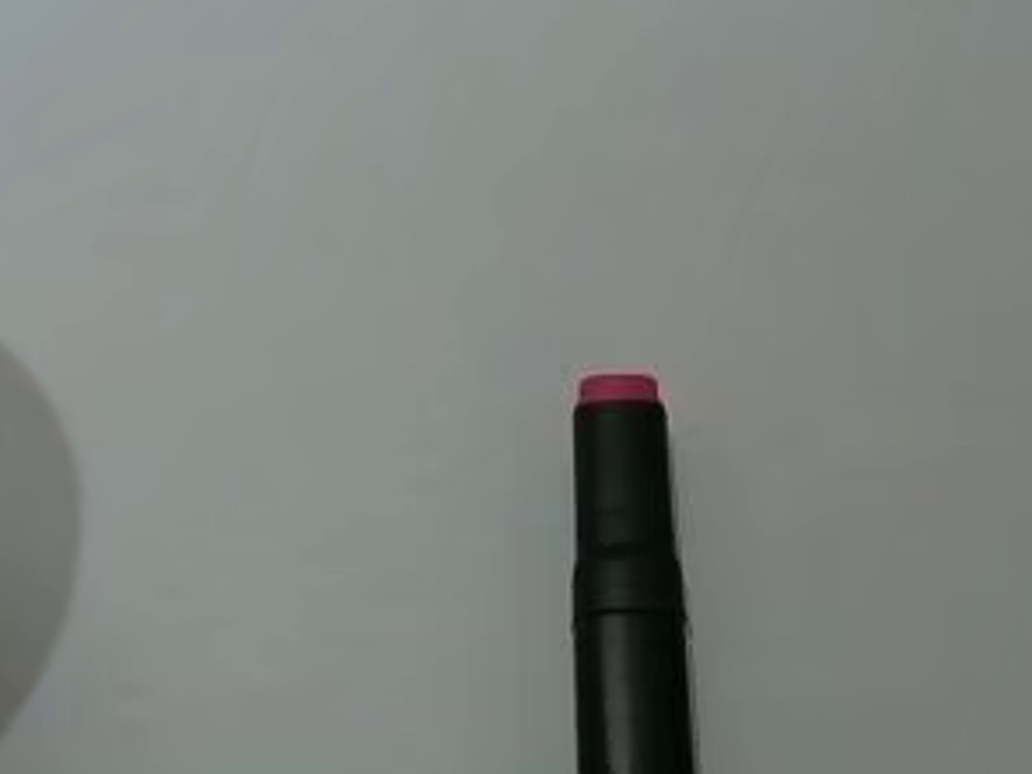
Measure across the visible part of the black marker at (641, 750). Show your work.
True span ≈ 1.4 cm
Endpoints: (579, 754), (694, 747)
Apparent span = √((694 − 579)² + (754 − 747)²) = 115 px
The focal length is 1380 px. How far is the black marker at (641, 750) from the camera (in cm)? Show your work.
Depth = focal length × true span ÷ apparent span = 1380 × 1.4 ÷ 115 = 16.8 cm
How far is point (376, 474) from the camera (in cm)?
23.3
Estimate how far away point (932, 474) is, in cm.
23.8
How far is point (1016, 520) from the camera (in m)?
0.236
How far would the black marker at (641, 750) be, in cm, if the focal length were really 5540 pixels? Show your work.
Depth = focal length × true span ÷ apparent span = 5540 × 1.4 ÷ 115 = 67.4 cm
